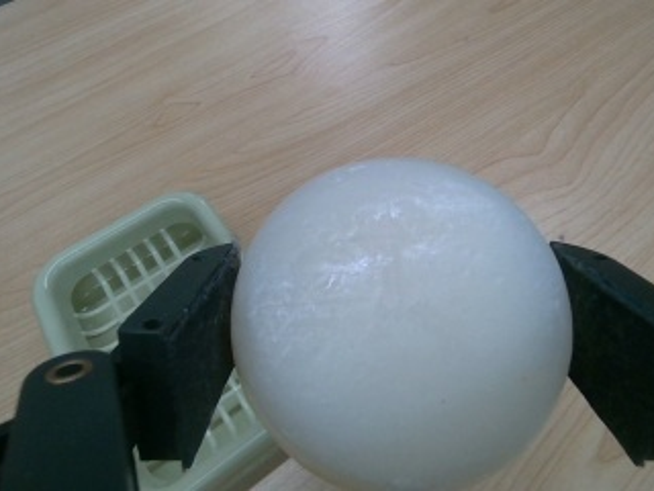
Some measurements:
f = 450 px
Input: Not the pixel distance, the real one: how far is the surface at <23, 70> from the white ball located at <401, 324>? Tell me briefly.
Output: Close to 34.8 cm.
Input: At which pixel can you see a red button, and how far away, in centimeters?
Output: The camera can't see the red button from here.
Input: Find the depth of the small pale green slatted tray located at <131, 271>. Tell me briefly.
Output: It's roughly 21.2 cm from the lens.
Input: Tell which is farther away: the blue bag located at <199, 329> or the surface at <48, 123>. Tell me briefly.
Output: I don't see the blue bag anywhere in the frame.
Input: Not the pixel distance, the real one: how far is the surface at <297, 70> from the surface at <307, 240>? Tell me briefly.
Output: I'd say 24.1 cm.
